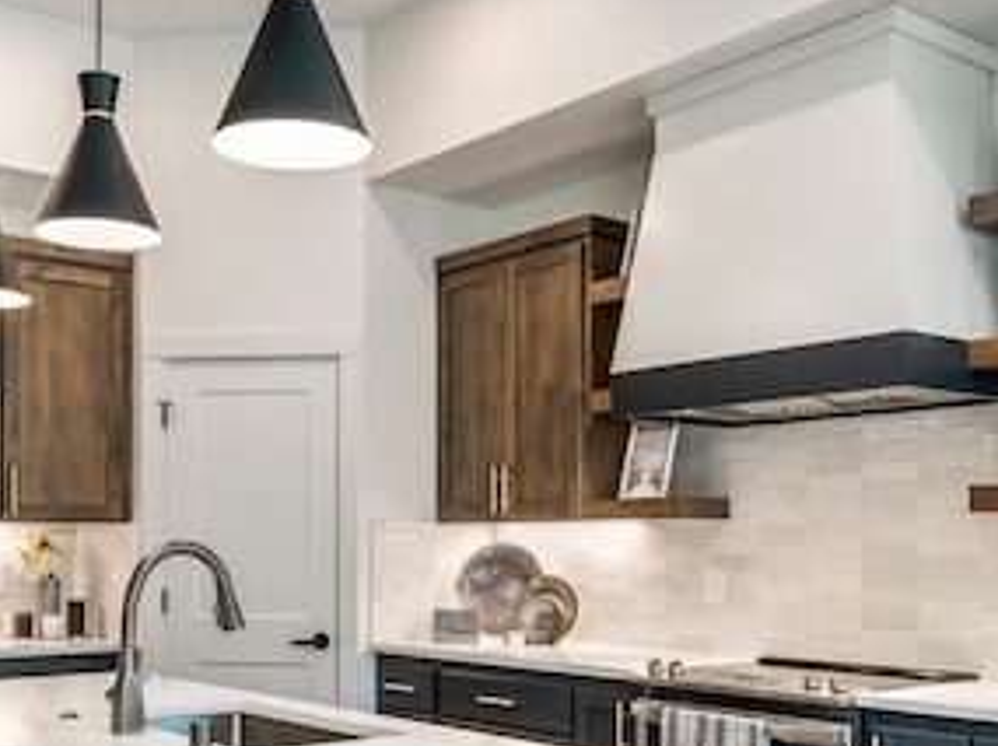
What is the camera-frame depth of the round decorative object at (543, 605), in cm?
514.5
